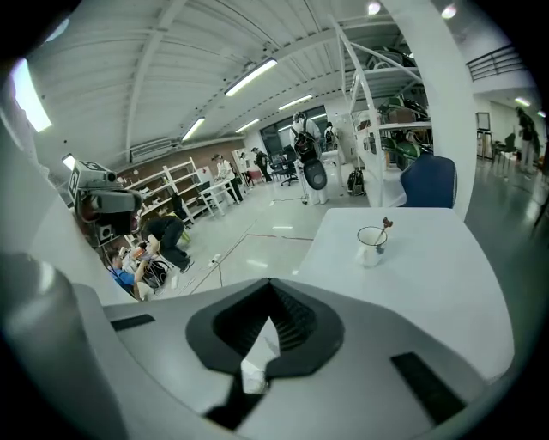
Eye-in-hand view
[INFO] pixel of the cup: (371, 246)
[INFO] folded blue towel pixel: Not in the image
